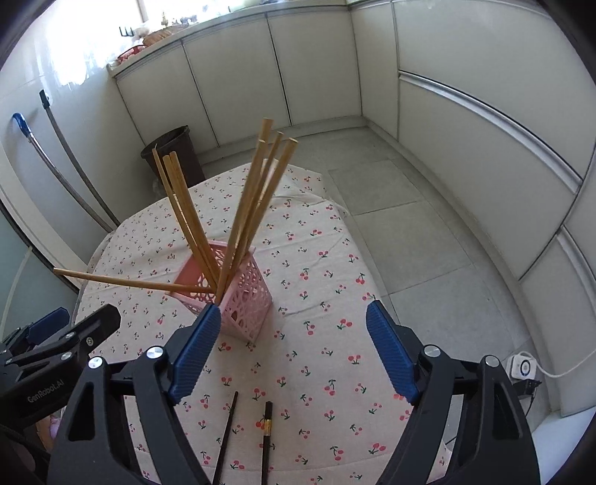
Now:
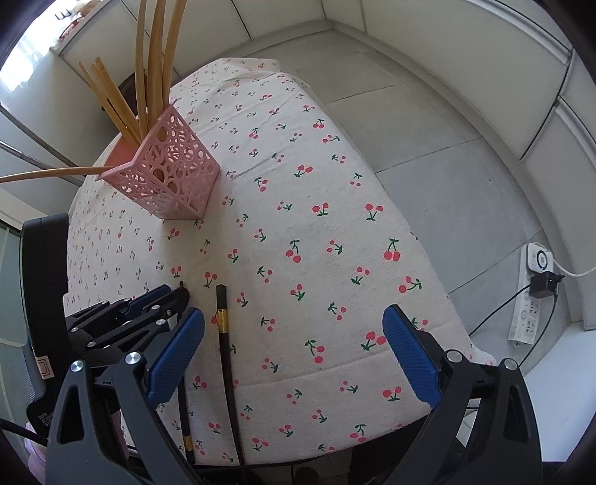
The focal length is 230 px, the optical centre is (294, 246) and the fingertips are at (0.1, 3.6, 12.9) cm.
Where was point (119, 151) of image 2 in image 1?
[189, 269]
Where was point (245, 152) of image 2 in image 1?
[296, 292]
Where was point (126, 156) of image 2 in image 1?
[195, 275]
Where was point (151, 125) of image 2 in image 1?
[233, 271]
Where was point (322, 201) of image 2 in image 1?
[356, 353]
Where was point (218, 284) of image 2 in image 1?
[267, 401]
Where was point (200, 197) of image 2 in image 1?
[256, 327]
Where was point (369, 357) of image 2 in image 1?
[373, 457]
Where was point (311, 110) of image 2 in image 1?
[355, 261]
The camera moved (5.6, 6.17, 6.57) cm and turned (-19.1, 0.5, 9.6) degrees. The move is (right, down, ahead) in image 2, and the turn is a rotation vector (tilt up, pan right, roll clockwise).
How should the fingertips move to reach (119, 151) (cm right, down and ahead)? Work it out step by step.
In image 1: (189, 269)
Lens distortion: too large to triangulate
Estimated depth ≈ 16.5 cm
Right of the camera ≈ -17.4 cm
Down from the camera ≈ -9.5 cm
Offset = (right, down, depth) - fingertips = (-17.4, -9.5, 16.5) - (0.1, 3.6, 12.9) = (-17.5, -13.1, 3.6) cm
If I closed now, would that point be between the fingertips? no
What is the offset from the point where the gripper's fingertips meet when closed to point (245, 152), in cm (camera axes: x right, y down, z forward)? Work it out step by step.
In image 1: (296, 292)
Lens distortion: too large to triangulate
Estimated depth ≈ 23.6 cm
Right of the camera ≈ -5.4 cm
Down from the camera ≈ -10.4 cm
Offset = (right, down, depth) - fingertips = (-5.4, -10.4, 23.6) - (0.1, 3.6, 12.9) = (-5.5, -14.0, 10.7) cm
If I closed now, would that point be between the fingertips? no
